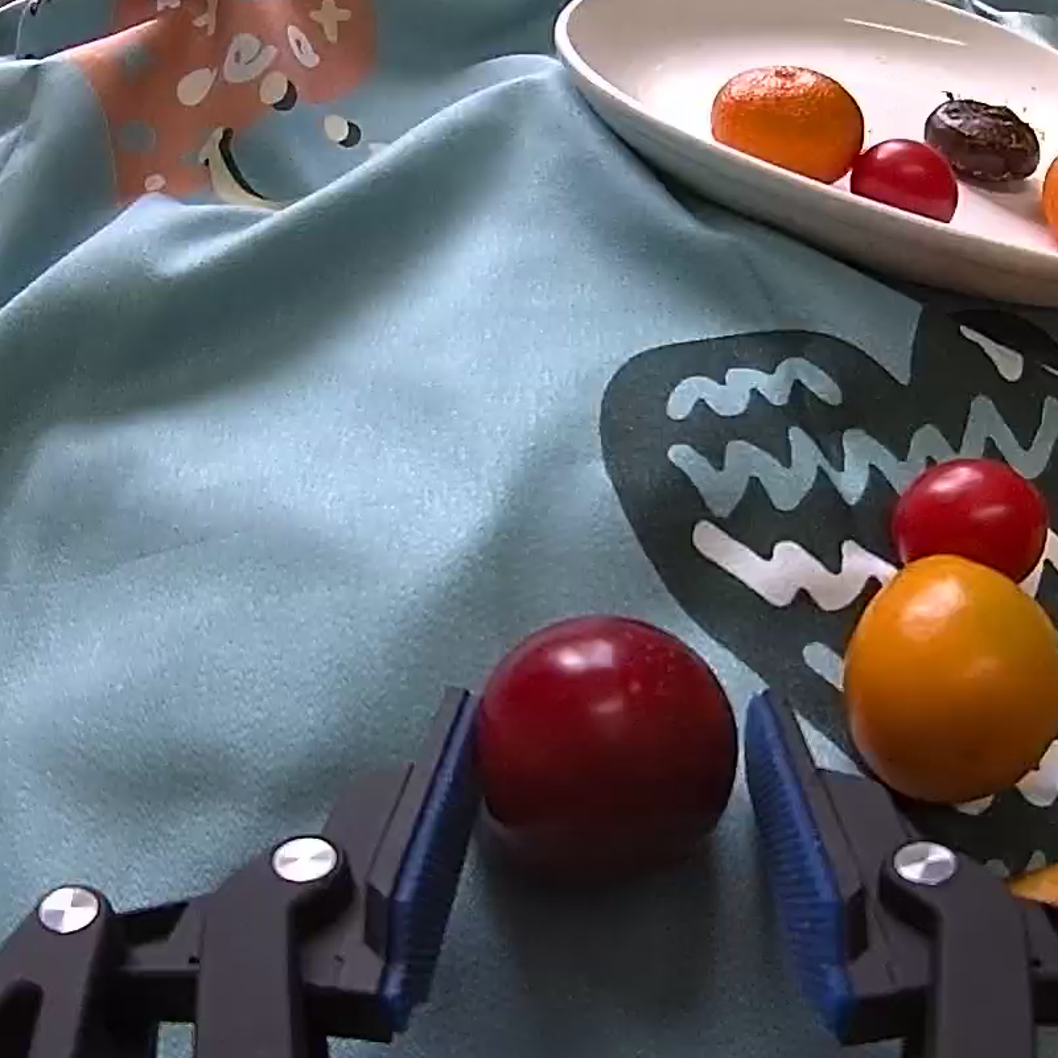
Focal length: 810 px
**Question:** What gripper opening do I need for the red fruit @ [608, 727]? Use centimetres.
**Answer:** 3.5 cm.

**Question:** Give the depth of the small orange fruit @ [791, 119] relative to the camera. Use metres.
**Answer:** 0.202 m.

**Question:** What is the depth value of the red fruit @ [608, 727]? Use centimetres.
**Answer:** 10.0 cm.

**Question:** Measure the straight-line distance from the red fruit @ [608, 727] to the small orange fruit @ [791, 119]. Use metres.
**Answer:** 0.175 m.

